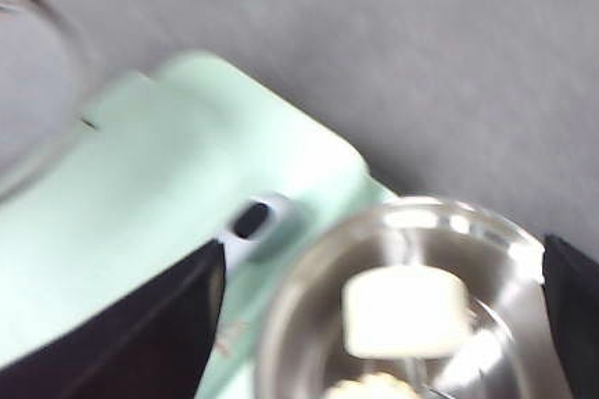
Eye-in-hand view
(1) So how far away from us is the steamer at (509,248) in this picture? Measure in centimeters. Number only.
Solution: 30
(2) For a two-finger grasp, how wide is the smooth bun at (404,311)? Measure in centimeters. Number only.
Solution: 4
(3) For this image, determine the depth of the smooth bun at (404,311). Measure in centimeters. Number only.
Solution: 30
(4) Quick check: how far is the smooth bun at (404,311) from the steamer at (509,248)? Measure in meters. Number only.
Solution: 0.06
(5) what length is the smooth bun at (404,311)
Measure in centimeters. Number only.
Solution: 6
